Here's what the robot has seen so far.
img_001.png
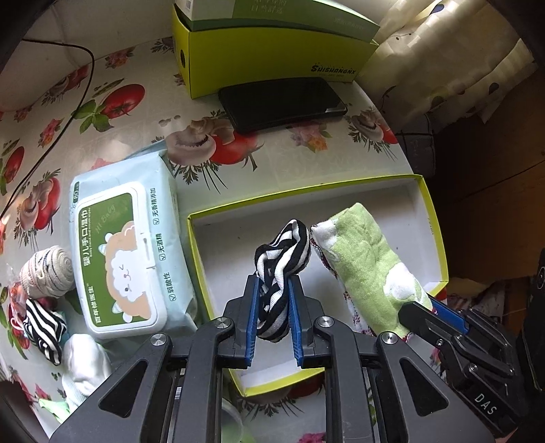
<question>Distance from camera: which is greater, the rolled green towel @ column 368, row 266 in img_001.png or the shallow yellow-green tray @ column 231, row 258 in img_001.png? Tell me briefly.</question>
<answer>I think the shallow yellow-green tray.</answer>
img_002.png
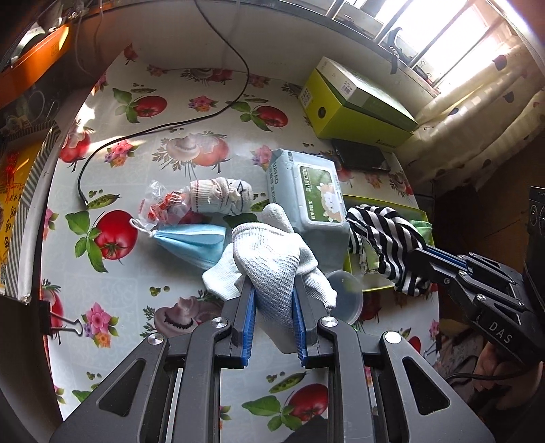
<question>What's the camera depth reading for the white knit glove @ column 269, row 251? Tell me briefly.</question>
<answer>The depth is 116 mm.</answer>
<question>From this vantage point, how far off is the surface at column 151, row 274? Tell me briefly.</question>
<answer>Roughly 222 mm.</answer>
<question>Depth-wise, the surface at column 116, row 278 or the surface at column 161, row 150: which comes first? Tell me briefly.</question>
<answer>The surface at column 116, row 278 is closer to the camera.</answer>
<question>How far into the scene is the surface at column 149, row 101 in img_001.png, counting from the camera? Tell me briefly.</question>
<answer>Around 194 mm.</answer>
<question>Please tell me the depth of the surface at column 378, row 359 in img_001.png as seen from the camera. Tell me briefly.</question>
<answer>Estimated at 61 mm.</answer>
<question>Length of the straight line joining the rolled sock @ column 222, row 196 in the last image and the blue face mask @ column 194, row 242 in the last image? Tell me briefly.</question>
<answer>~64 mm</answer>
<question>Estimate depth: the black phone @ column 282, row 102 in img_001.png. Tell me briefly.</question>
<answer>Close to 223 mm.</answer>
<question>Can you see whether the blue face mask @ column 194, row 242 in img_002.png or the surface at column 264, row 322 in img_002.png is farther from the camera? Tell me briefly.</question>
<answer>That's the blue face mask @ column 194, row 242 in img_002.png.</answer>
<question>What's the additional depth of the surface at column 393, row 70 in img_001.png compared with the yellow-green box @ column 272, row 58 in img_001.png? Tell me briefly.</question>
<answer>The surface at column 393, row 70 in img_001.png is farther by 47 mm.</answer>
